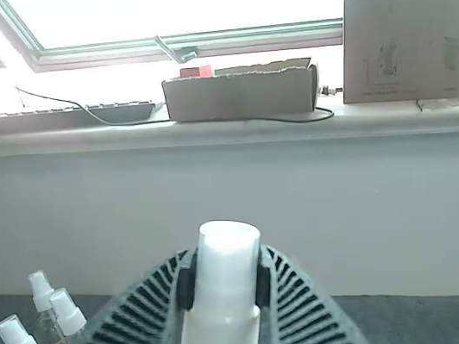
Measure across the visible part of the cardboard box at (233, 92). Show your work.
Physical size ≈ 18.2 cm
Edges: (165, 99), (317, 84)
Apparent size = √((317 − 165)² + (99 − 84)²) = 153 px
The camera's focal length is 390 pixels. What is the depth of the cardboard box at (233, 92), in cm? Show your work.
Depth = focal length × physical size / apparent size = 390 × 18.2 / 153 = 46.4 cm
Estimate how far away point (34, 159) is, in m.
0.557
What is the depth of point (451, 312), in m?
0.491
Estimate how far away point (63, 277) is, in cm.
62.3
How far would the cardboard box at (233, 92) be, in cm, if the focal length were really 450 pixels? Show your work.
Depth = focal length × physical size / apparent size = 450 × 18.2 / 153 = 53.5 cm
